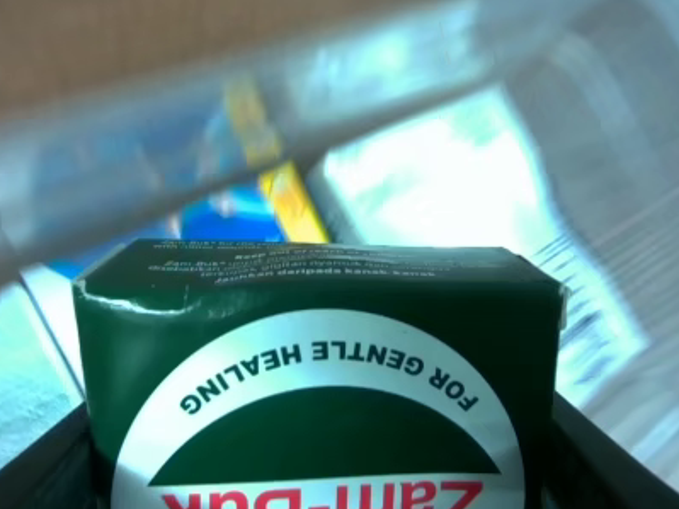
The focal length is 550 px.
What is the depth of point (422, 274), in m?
0.073
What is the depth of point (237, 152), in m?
0.204
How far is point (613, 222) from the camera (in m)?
0.258
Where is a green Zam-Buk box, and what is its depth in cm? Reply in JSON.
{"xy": [322, 377], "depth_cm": 7.0}
